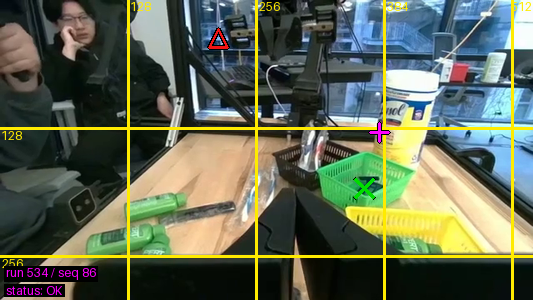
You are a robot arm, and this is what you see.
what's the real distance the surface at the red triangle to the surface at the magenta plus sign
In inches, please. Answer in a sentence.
The real-world distance between the surface at the red triangle and the surface at the magenta plus sign is approximately 125.2 inches.
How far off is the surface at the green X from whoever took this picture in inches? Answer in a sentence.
The distance from the camera to the surface at the green X is 20.9 inches.
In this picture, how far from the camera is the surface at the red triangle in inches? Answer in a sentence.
The camera is separated from the surface at the red triangle by 132.1 inches.
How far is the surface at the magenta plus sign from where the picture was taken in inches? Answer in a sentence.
The camera sees the surface at the magenta plus sign at a depth of 24.8 inches.
